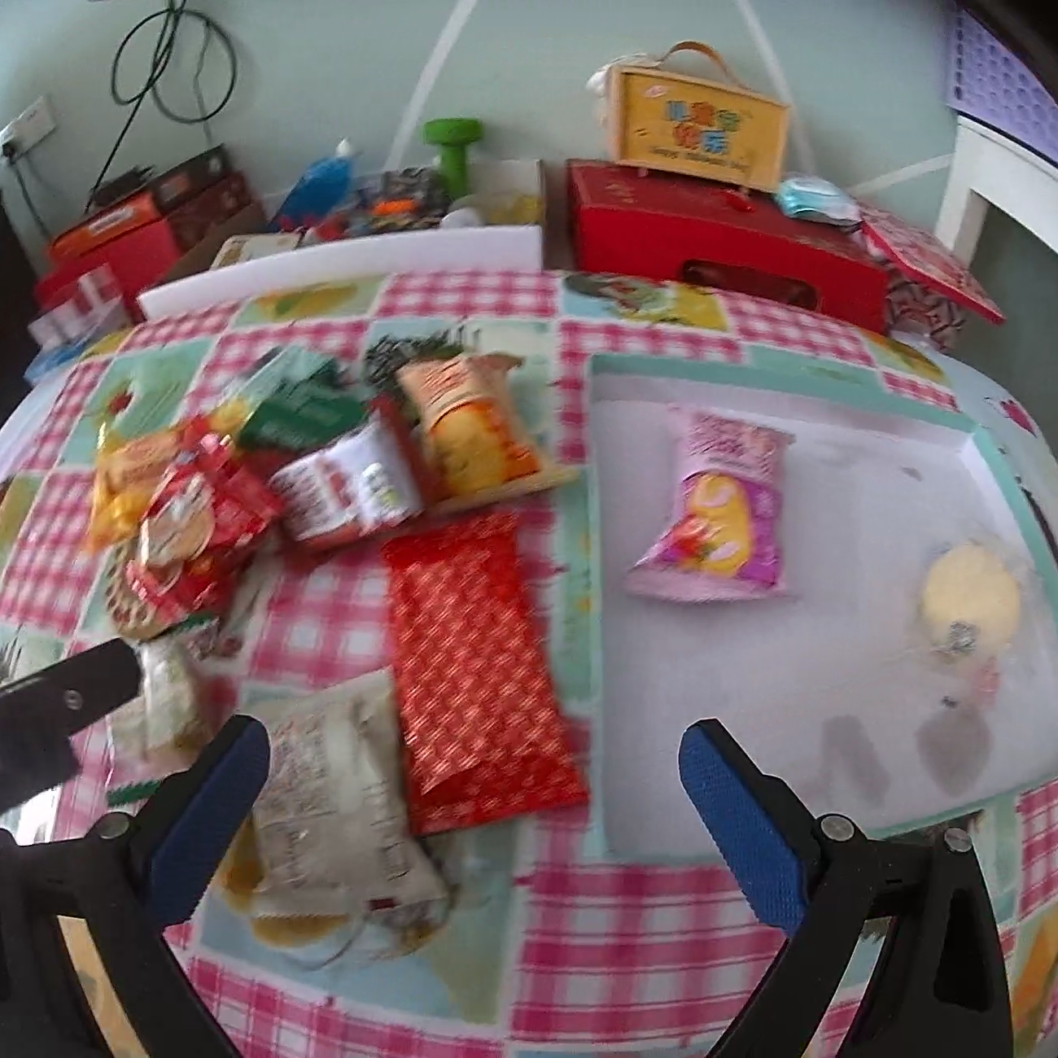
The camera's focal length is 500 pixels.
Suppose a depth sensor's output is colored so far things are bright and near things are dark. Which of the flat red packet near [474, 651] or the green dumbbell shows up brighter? The green dumbbell.
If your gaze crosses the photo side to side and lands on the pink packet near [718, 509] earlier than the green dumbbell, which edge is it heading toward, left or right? Left.
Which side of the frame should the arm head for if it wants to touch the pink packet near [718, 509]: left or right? Right.
